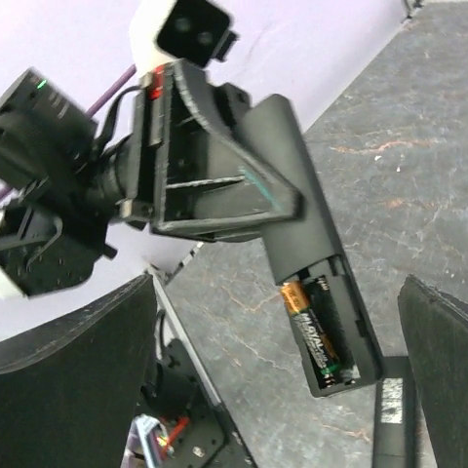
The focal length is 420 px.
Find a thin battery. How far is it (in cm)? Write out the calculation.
Pixel: (302, 314)
Opposite edges: (286, 282), (335, 378)
Size in pixels = sqrt((335 - 286)^2 + (378 - 282)^2) = 108 px
Physical size: about 4.6 cm
Depth = focal length * physical size / size in pixels = 420 * 4.6 / 108 = 17.9 cm
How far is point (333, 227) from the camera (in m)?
0.19
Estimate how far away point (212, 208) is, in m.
0.23
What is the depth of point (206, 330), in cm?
61.4
